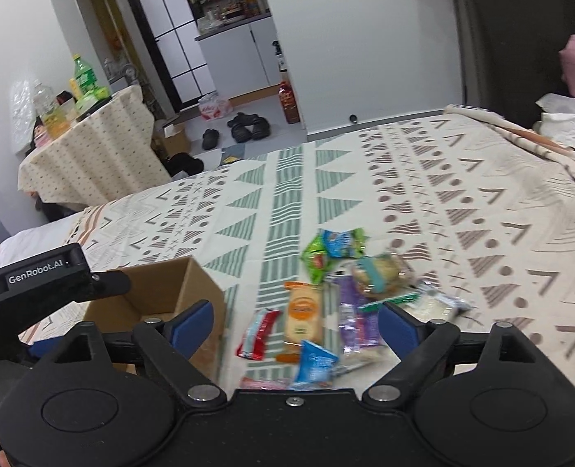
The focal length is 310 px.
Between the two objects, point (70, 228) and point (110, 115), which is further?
point (110, 115)

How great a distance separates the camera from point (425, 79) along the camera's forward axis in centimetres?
132.7

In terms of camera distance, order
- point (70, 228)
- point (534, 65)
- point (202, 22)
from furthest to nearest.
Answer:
point (202, 22), point (70, 228), point (534, 65)

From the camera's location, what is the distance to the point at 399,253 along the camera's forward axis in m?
0.363

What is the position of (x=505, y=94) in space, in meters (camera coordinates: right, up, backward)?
(0.446, 0.285, -0.462)

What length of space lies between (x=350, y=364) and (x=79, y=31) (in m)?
2.125

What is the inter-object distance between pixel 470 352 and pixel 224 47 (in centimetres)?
278.6

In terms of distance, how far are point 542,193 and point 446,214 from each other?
0.495 ft

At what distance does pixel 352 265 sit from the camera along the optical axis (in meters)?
0.320

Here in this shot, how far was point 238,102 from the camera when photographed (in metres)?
2.592

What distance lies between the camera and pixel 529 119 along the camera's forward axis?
0.448 meters

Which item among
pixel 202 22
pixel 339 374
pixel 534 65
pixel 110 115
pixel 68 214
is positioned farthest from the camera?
pixel 202 22

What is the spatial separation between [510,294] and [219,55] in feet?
8.947

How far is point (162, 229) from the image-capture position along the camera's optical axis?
0.596m

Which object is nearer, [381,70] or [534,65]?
[534,65]

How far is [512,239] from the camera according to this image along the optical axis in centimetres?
30.6

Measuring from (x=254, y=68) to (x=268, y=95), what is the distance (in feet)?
0.925

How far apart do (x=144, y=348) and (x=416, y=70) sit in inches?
65.04

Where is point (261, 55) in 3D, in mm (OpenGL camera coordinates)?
(-231, 1522, -2303)

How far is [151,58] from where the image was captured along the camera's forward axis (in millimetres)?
2682

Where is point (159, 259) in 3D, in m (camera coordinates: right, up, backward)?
(-0.228, -0.046, -0.511)

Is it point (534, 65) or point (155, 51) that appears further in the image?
point (155, 51)

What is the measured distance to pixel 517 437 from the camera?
1.33 inches
